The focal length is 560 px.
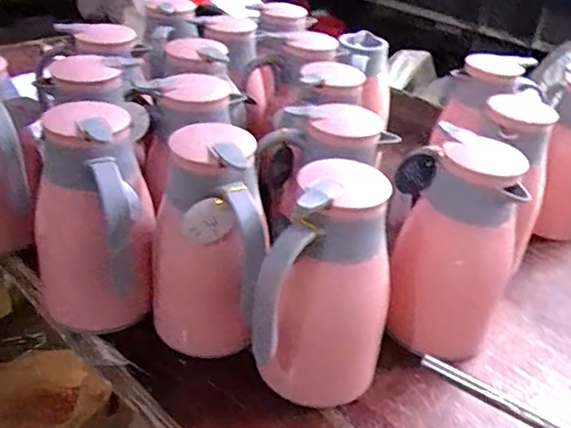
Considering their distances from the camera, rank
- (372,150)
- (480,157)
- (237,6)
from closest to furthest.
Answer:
(480,157) → (372,150) → (237,6)

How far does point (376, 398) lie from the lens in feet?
2.046

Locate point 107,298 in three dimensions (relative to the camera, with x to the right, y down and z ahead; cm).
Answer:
(-24.8, 11.8, 77.5)

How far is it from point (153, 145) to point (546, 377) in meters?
0.568

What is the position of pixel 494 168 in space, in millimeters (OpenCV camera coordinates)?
(219, -48, 582)

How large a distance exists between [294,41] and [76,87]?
35.7cm

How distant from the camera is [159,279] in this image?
71.2 centimetres

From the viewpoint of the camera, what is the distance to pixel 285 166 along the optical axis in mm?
688

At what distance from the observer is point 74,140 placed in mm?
568

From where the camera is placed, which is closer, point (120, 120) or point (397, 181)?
point (120, 120)

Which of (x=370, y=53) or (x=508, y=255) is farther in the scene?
(x=370, y=53)

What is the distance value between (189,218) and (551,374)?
47.0 cm

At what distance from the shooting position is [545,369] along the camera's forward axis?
2.211 feet

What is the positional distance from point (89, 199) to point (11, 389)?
90.7cm

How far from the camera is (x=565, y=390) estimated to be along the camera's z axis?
2.142 ft

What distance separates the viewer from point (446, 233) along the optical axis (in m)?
0.621

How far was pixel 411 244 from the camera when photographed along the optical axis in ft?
2.107

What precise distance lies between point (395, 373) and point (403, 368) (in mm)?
13

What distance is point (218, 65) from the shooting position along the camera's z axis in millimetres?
791

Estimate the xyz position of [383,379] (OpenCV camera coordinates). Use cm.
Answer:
(11.3, 19.1, 64.4)

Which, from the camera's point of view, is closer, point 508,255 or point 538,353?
point 508,255

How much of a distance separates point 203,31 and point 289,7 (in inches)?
6.69

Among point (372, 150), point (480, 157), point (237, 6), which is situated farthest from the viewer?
point (237, 6)
